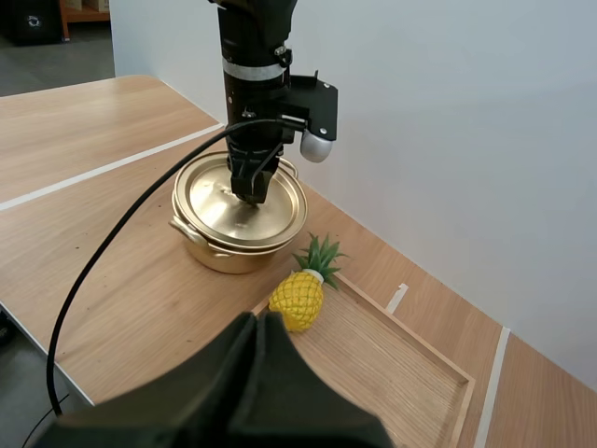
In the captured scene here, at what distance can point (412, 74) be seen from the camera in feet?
1.533

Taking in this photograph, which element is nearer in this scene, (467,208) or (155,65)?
(467,208)

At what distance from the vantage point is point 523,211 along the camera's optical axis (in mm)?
466

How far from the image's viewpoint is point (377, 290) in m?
0.531

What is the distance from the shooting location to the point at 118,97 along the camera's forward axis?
65.7 cm

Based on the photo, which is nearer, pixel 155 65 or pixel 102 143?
pixel 102 143

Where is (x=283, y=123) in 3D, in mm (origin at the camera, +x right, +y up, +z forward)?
(-17, 99, 344)

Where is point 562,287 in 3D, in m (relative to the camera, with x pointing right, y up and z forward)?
(0.353, -0.082, 0.484)

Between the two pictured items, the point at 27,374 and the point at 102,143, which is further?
the point at 27,374

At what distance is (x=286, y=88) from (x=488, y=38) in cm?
24.6

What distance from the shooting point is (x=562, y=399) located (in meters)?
0.497

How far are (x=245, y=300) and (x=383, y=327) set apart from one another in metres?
0.185

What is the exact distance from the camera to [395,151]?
52.9cm

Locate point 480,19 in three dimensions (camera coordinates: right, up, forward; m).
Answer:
(0.201, 0.233, 0.400)

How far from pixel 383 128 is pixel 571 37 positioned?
0.744ft

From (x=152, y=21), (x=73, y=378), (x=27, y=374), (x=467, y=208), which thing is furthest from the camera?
(x=27, y=374)

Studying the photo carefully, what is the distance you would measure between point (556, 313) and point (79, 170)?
70.4 centimetres

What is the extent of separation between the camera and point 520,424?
1.471ft

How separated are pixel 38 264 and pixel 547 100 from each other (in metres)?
0.596

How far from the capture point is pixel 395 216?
0.580m

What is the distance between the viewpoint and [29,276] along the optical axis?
386 mm

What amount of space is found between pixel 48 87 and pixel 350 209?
1577mm

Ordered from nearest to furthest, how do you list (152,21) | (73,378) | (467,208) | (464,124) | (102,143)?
(73,378) → (464,124) → (467,208) → (102,143) → (152,21)
